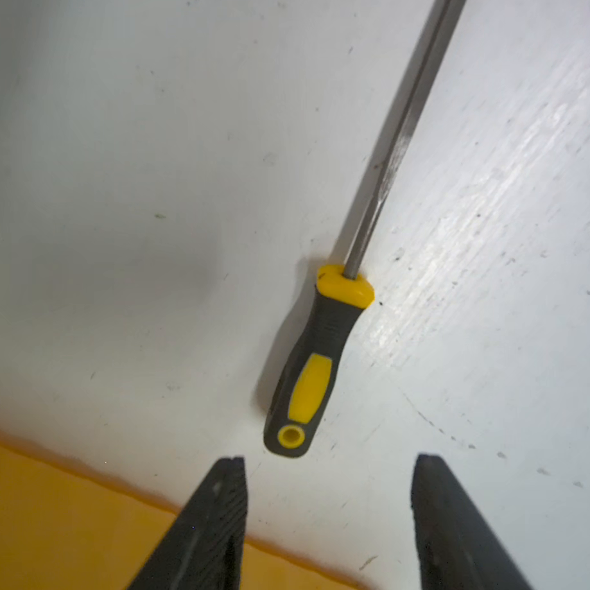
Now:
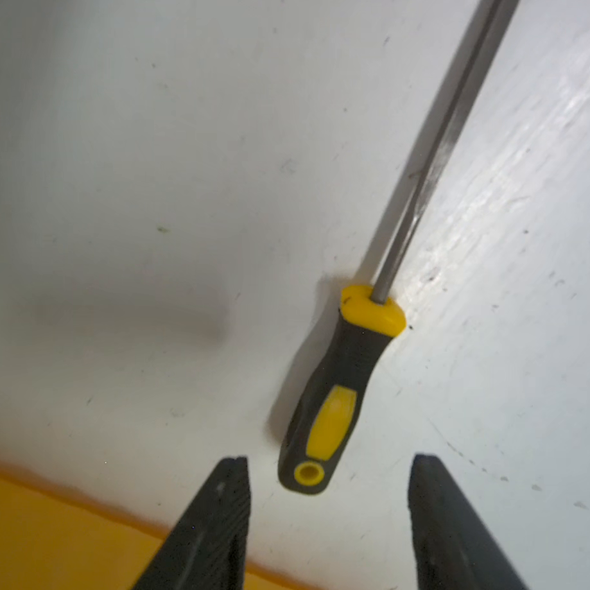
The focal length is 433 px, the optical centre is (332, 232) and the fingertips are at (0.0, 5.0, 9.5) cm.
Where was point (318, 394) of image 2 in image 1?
[298, 362]
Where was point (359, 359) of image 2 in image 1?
[333, 329]
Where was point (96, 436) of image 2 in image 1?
[98, 408]
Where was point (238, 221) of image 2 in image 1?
[226, 207]
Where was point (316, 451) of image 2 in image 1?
[297, 414]
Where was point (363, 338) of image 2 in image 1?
[337, 309]
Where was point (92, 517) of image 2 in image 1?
[94, 488]
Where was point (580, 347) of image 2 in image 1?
[532, 321]
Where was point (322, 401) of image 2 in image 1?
[301, 368]
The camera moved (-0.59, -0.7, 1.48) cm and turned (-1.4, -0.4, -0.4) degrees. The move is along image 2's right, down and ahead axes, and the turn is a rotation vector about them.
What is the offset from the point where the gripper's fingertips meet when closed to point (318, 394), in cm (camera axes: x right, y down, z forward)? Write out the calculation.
In image 1: (298, 362)
Lens distortion: small
Without the rotation = (298, 362) rotated by (1.4, 0.4, 0.4) degrees = (300, 350)
Shift in y = 350 - 394 = -44 px
Pixels from centre = 350 - 232 = 118 px
Depth = (focal length * move down - pixels from centre * move ahead) / shift = (433 * (-0.7) - 118 * 1.48) / (-44) = (-303.1 - 174.64) / (-44) = -477.74 / (-44) = 10.9 cm
Right of the camera: about -0.3 cm
Down from the camera: about 3.8 cm
Offset = (right, down, depth) - fingertips = (-0.3, 3.8, 10.9) - (0.0, 5.0, 9.5) = (-0.3, -1.2, 1.4) cm
Would the fingertips close on that exact spot? no
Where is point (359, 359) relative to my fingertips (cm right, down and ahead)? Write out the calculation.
In image 1: (333, 329)
Lens distortion: small
Without the rotation = (333, 329) rotated by (1.4, 0.4, 0.4) degrees = (335, 318)
Shift in y = 318 - 359 = -41 px
Pixels from centre = 318 - 232 = 86 px
Depth = (focal length * move down - pixels from centre * move ahead) / shift = (433 * (-0.7) - 86 * 1.48) / (-41) = (-303.1 - 127.28) / (-41) = -430.38 / (-41) = 10.5 cm
Right of the camera: about 0.6 cm
Down from the camera: about 2.9 cm
Offset = (right, down, depth) - fingertips = (0.6, 2.9, 10.5) - (0.0, 5.0, 9.5) = (0.6, -2.1, 1.0) cm
Would the fingertips close on that exact spot? no
